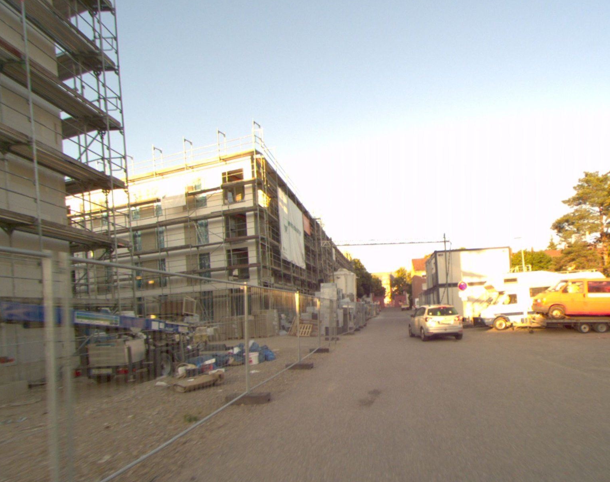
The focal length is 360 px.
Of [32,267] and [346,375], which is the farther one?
[32,267]

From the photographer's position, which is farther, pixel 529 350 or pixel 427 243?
pixel 427 243

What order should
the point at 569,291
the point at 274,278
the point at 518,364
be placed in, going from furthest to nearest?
the point at 274,278 → the point at 569,291 → the point at 518,364

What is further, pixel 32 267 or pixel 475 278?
pixel 475 278

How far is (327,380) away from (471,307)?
22.3m

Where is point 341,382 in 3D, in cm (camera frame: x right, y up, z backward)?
(81, -312, -775)

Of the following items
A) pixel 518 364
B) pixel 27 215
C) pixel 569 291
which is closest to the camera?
pixel 518 364

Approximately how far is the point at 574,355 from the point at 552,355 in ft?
2.01

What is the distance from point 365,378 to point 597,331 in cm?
1241

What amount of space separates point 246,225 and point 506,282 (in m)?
21.5

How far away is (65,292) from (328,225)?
47762 millimetres

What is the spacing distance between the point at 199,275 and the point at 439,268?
61.6 ft

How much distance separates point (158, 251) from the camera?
3264 cm

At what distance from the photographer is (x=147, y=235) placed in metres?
33.8

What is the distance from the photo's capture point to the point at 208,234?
30843mm

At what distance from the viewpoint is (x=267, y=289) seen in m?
31.4

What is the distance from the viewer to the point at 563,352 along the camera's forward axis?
952 cm

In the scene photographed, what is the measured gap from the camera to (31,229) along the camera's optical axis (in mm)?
10801

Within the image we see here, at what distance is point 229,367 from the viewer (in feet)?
33.6

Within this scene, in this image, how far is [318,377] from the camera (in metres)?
8.46

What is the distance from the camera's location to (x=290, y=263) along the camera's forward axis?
123 ft

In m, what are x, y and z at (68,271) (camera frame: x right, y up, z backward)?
(-6.18, -0.95, -11.44)

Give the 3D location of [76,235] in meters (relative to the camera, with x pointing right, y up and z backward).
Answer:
(-6.20, 0.00, -12.03)
